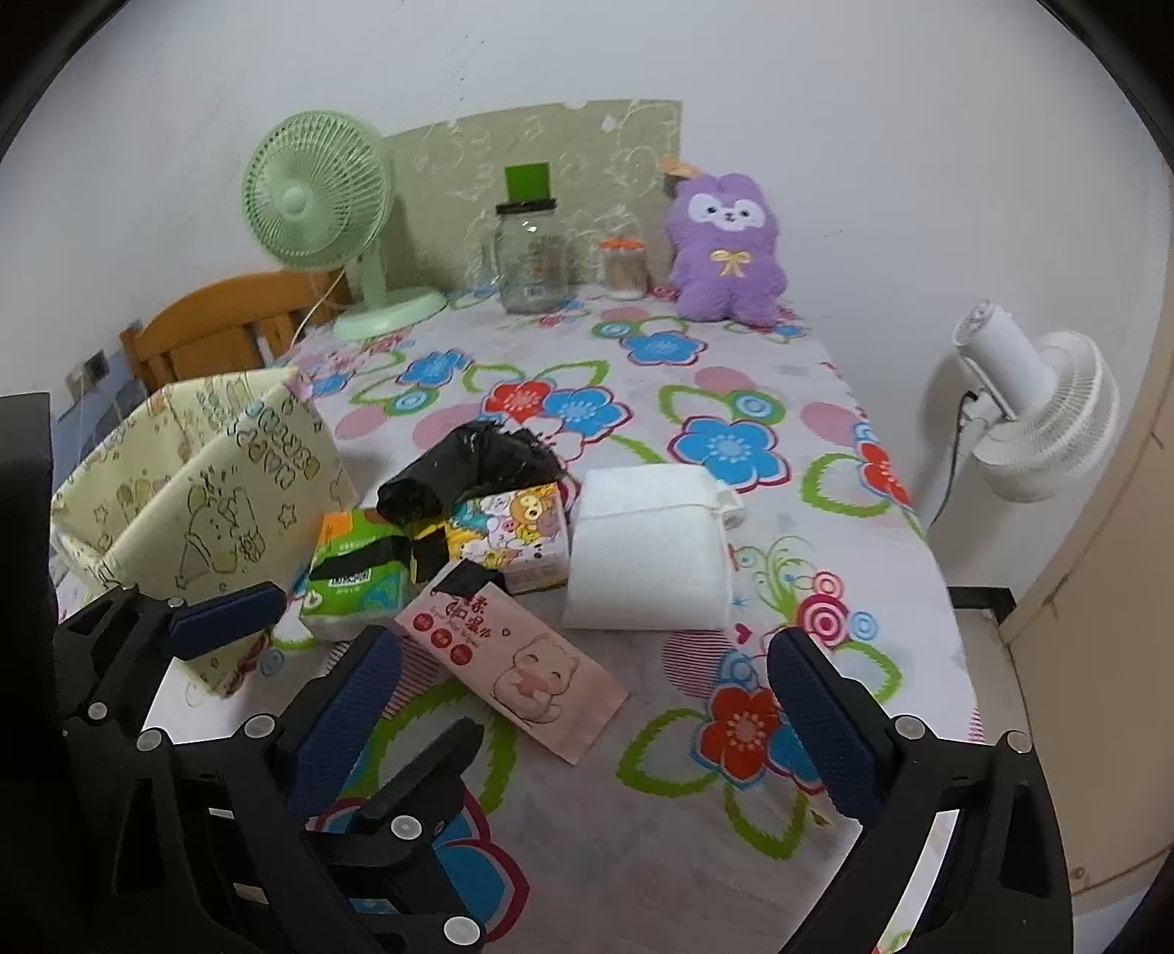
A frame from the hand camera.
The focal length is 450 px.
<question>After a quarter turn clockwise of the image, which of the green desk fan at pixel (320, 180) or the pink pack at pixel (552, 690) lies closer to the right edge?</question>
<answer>The green desk fan</answer>
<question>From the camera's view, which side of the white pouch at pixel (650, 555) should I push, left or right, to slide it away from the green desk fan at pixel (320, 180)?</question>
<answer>Left</answer>
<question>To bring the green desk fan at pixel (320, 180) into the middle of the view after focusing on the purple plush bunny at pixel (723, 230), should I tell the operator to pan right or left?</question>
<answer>Left</answer>
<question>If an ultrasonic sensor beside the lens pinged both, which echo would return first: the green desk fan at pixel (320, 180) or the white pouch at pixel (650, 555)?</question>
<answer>The white pouch</answer>
